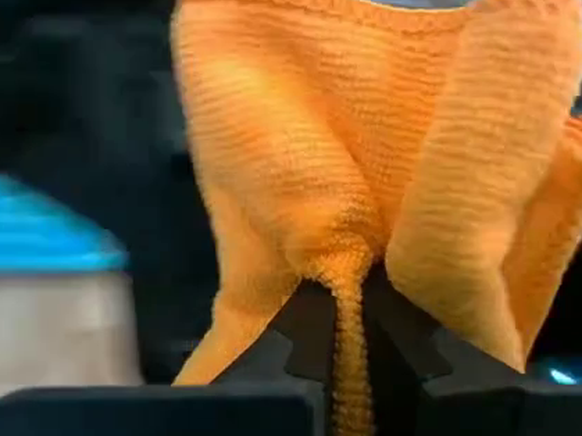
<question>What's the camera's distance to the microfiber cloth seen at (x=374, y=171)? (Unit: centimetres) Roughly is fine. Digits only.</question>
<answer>9</answer>
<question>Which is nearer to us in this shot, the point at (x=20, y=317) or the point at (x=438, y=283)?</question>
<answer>point at (x=438, y=283)</answer>
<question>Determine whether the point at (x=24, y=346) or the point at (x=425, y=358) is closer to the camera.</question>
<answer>point at (x=425, y=358)</answer>
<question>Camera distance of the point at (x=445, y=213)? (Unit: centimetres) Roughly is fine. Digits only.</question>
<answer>8</answer>
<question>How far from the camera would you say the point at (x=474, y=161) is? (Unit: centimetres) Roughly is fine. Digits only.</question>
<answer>8</answer>
